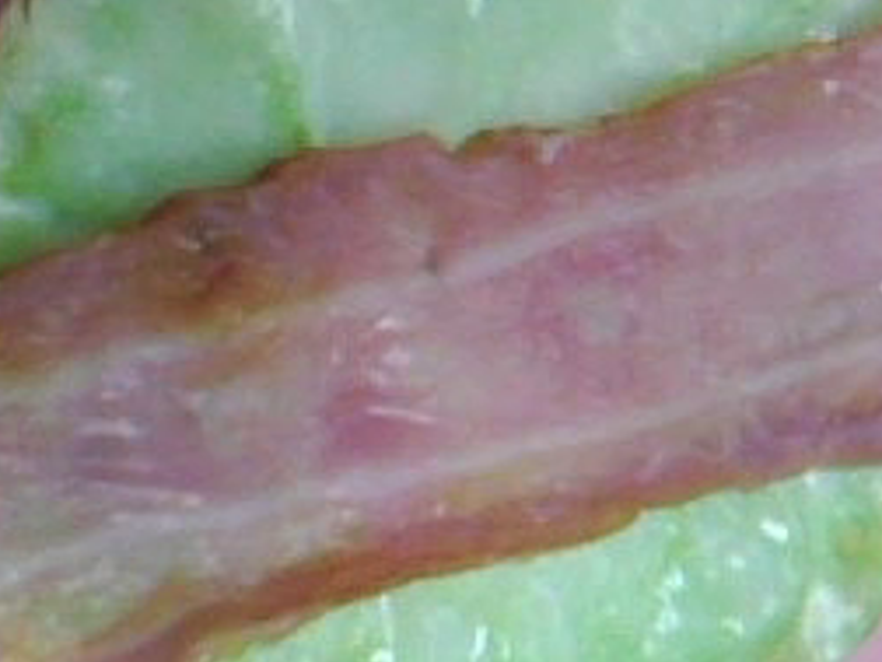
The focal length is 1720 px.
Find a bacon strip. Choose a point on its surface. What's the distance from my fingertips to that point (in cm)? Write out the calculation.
Where the fingertips would meet: pixel (346, 598), depth: about 12.1 cm
Bacon strip: pixel (365, 369), depth: about 16.8 cm
Ahead = object depth - fingertip depth = 16.8 - 12.1 = 4.7 cm
Right of the fingertips: about 0.2 cm
Down from the fingertips: about -1.0 cm
Straight-line distance = sqrt(ahead^2 + right^2 + down^2) = sqrt(4.7^2 + 0.2^2 + (-1.0)^2) = 4.8 cm
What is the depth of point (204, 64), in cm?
16.4
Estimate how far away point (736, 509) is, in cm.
18.7
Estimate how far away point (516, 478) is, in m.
0.174
